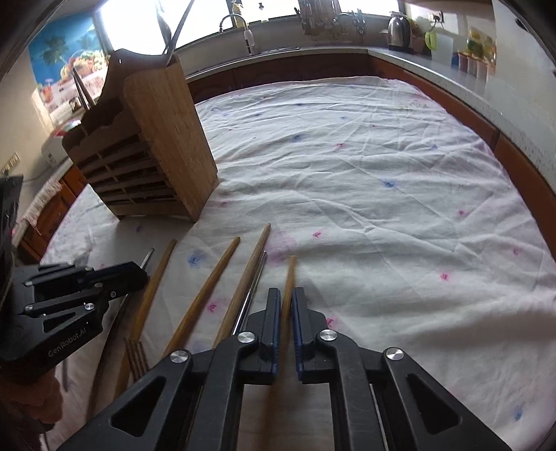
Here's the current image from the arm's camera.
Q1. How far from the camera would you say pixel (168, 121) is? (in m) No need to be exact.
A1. 0.14 meters

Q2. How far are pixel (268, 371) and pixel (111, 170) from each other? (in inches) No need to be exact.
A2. 8 inches

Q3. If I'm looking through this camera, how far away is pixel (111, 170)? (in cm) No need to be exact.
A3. 16 centimeters

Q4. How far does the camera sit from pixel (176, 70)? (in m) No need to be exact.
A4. 0.13 meters

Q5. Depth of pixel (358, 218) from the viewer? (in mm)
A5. 153 millimeters

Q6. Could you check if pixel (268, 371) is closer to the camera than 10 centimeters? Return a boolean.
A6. True

